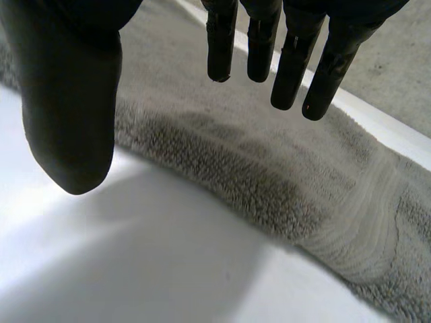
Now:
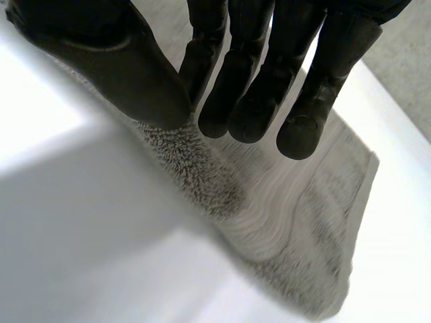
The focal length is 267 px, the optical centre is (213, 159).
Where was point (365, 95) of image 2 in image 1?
[395, 136]
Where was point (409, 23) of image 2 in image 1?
[407, 65]
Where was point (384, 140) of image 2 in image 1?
out of view
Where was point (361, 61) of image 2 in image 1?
[373, 107]
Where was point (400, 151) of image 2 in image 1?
out of view
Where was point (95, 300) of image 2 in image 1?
out of view
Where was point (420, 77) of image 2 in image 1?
out of view
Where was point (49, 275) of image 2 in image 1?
out of view
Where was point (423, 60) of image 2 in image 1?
out of view
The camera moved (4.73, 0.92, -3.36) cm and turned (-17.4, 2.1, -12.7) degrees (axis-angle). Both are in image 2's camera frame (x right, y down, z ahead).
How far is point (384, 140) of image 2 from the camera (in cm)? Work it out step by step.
In image 1: out of view, so can't triangulate
Depth by eye ≈ 48.4 cm
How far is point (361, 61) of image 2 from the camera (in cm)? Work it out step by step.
In image 1: (373, 107)
Lens distortion: small
Corrected for the turn = (373, 107) rotated by (17.4, -2.1, 12.7) degrees = (391, 58)
Disparity in x = 391 − 361 = 30 px
Pixels from centre = 391 − 213 = 178 px
Depth = (focal length × move right − pixels from centre × move ahead) / disparity = (267 × 4.73 − 178 × (-3.36)) / 30 = (1262.91 − (-598.08)) / 30 = 1860.99 / 30 = 62.0 cm
